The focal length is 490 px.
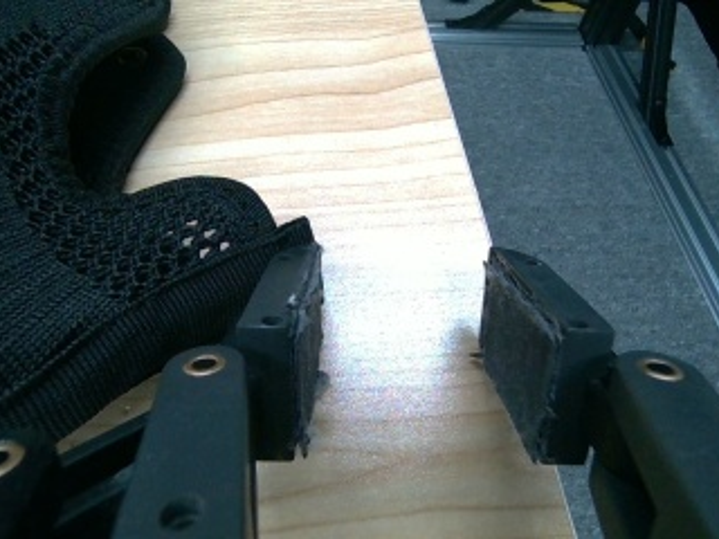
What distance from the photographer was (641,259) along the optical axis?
0.816 metres

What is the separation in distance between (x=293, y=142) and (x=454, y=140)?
0.048 m

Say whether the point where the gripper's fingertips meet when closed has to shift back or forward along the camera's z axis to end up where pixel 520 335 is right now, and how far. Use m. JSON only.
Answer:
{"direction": "back", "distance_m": 0.030}

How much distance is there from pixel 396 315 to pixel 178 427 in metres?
0.070

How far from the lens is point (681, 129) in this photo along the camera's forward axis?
3.172 feet

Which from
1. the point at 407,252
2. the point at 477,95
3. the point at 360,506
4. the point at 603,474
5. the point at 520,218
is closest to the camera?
the point at 603,474

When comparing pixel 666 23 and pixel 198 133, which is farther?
pixel 666 23

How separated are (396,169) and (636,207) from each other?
2.893 feet

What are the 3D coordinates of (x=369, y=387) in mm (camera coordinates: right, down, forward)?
(2, 27, 111)

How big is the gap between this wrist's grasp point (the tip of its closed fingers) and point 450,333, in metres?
0.016

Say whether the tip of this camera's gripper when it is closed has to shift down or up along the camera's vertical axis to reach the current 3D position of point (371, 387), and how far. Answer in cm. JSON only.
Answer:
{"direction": "down", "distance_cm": 2.0}

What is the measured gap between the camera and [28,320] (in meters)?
0.094

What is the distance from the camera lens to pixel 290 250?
97 mm

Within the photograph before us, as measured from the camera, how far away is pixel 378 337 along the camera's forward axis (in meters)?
0.117

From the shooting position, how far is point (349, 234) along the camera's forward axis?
0.130 meters

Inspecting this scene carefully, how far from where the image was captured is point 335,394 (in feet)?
0.363

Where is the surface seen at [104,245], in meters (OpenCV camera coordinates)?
(-0.056, -0.005, 0.107)

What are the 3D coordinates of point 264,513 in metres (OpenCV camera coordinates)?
(-0.019, 0.050, 0.100)

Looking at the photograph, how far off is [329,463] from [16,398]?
6.0cm

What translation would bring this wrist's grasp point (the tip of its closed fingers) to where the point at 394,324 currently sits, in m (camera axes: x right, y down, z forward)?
(-0.001, 0.007, 0.006)

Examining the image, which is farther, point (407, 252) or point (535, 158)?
point (535, 158)

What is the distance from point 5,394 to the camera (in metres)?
0.085

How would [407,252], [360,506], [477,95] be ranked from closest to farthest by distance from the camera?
1. [360,506]
2. [407,252]
3. [477,95]

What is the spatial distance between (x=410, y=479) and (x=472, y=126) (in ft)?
3.092

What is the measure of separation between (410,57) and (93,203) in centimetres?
10.9

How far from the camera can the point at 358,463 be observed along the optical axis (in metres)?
0.104

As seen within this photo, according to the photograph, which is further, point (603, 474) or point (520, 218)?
point (520, 218)
